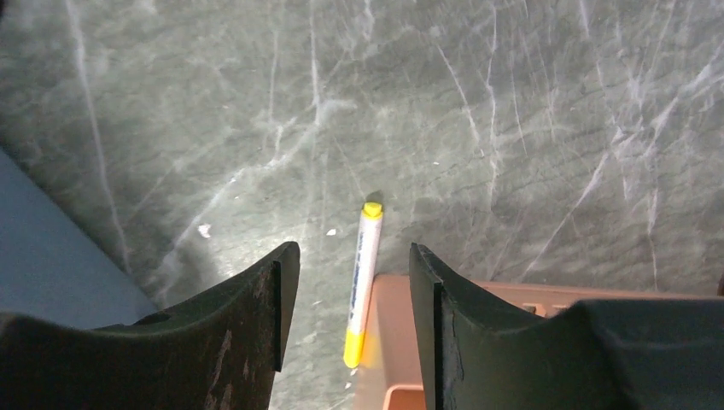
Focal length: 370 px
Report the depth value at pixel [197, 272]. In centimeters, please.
23 cm
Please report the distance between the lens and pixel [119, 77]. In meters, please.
0.19 m
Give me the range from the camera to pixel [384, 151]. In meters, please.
0.21 m
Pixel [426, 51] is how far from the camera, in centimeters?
19 cm
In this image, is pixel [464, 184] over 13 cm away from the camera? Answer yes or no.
yes
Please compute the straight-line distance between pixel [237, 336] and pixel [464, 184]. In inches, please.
7 in
